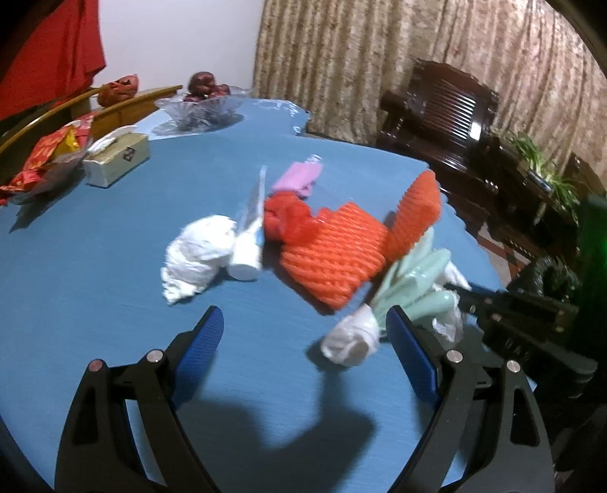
Find a white wad and give the pixel.
x=198, y=258
